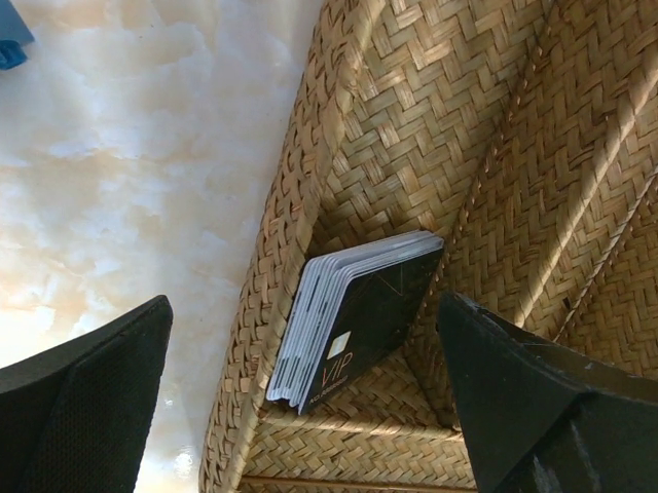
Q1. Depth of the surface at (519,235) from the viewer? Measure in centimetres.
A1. 16.1 centimetres, roughly.

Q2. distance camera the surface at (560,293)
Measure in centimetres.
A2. Somewhere near 22.9 centimetres.

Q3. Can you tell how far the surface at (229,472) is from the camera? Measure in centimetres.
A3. I'd say 16.1 centimetres.

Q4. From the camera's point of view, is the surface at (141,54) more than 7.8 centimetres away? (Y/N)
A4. Y

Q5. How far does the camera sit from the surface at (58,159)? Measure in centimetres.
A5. About 16.0 centimetres.

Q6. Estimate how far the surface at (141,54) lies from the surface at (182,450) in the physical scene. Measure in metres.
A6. Best guess: 0.192 metres.

